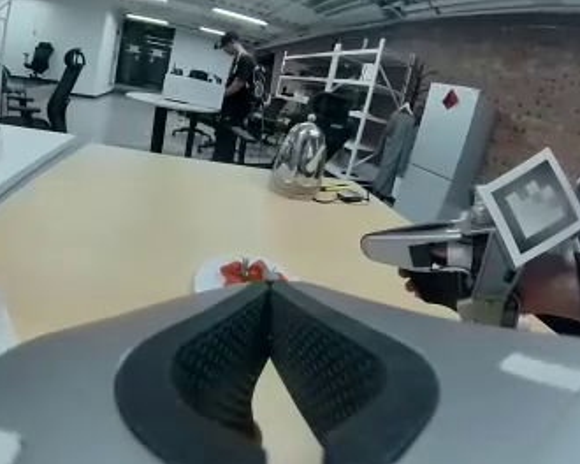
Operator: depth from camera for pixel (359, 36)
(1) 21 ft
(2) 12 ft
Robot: 2
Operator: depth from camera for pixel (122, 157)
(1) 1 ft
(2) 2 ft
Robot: 2
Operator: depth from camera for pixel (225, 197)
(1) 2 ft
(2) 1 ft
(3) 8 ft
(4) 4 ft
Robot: 1
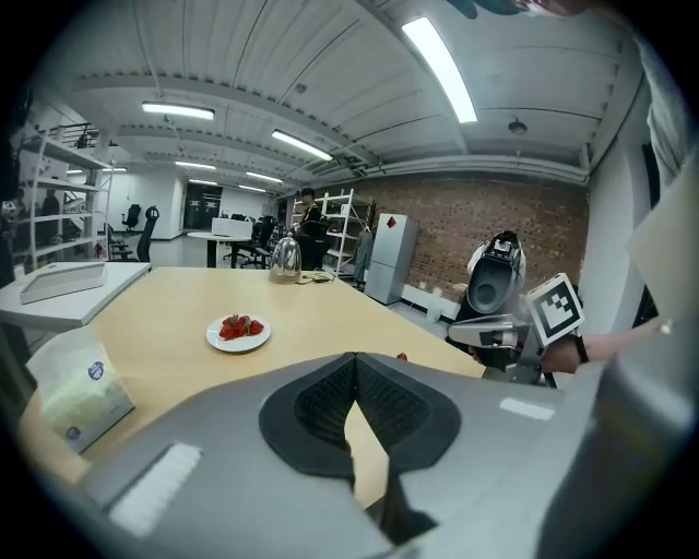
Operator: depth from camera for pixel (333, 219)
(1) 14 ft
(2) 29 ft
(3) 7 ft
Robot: 1
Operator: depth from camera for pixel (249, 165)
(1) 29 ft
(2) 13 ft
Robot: 2
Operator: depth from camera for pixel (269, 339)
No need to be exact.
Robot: 1 ft
